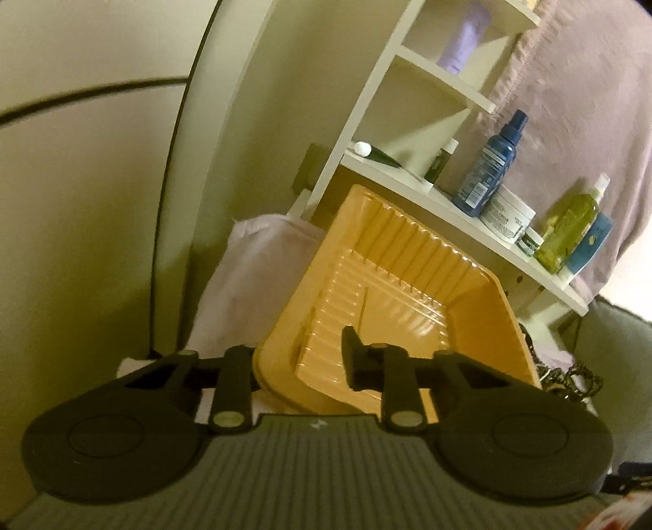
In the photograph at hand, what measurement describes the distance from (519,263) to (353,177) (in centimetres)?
23.9

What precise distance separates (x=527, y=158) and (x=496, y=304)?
0.22 m

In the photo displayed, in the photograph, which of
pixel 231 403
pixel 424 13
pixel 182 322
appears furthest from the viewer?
pixel 182 322

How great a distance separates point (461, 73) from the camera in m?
0.30

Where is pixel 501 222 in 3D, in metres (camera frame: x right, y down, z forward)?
(0.228, -0.045, 0.329)

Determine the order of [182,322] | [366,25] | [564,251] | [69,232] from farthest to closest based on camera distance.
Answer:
[182,322] > [564,251] > [366,25] > [69,232]

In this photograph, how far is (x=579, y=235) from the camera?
0.32 m

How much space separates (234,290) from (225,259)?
72 mm

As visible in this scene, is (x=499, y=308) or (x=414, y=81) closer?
(x=499, y=308)

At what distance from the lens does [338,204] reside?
0.39m

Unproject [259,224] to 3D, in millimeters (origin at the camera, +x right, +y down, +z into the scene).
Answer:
(-63, -36, 309)

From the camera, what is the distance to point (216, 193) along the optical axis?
0.45 m

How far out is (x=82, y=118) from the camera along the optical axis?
0.18 metres

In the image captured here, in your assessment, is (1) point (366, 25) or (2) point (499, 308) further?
(1) point (366, 25)

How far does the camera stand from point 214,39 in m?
0.28

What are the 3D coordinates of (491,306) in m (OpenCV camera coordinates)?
(0.168, 0.046, 0.259)

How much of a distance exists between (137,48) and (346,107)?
0.872 ft

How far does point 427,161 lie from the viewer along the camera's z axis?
1.211ft

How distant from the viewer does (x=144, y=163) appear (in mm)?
317

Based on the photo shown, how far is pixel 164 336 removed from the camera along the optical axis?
0.60m

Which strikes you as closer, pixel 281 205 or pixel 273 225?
pixel 273 225

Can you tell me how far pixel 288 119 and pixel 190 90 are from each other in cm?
14.2

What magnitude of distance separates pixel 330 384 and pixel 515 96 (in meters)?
0.39
